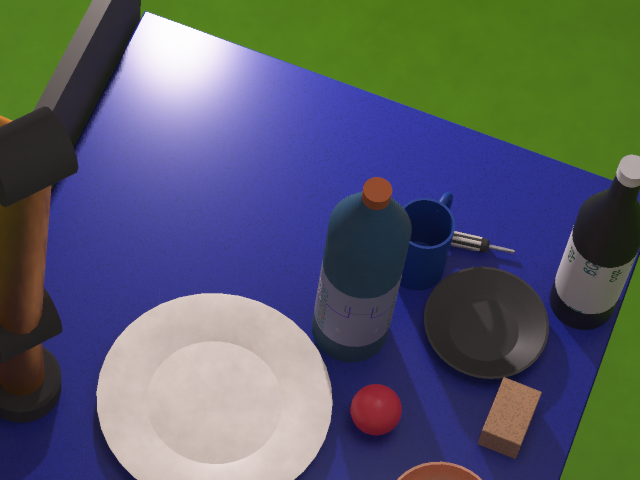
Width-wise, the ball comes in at 0.2 feet.
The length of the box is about 0.3 feet.
